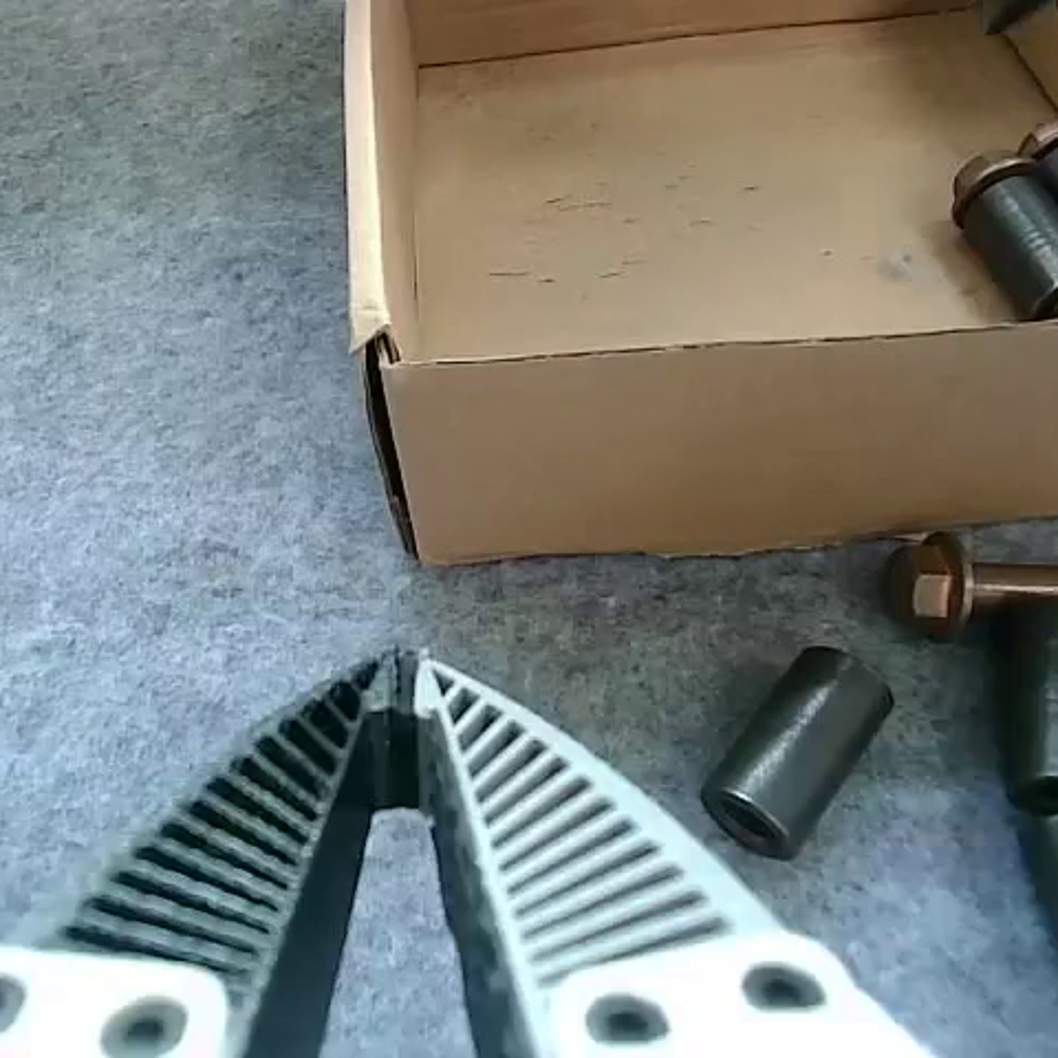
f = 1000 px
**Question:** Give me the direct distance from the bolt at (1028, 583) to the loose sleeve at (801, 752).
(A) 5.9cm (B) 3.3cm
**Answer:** A

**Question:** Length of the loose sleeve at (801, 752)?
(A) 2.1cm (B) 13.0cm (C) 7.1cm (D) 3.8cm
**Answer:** D

